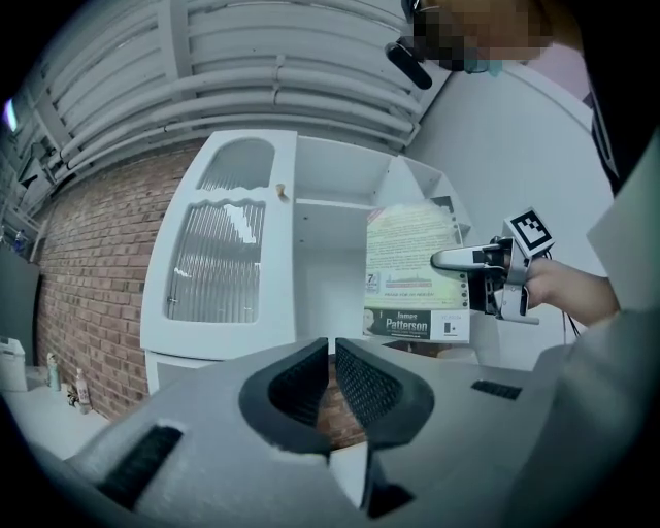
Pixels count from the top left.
(1) How much distance separates the camera from the book in centimeters?
Solution: The depth is 24.9 centimetres.
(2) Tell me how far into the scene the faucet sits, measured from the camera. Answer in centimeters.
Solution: I don't see the faucet anywhere in the frame.
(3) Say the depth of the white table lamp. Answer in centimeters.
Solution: No white table lamp in view, so I can't say.
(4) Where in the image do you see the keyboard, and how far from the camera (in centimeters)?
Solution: I can't answer that: there isn't a keyboard in the photo.
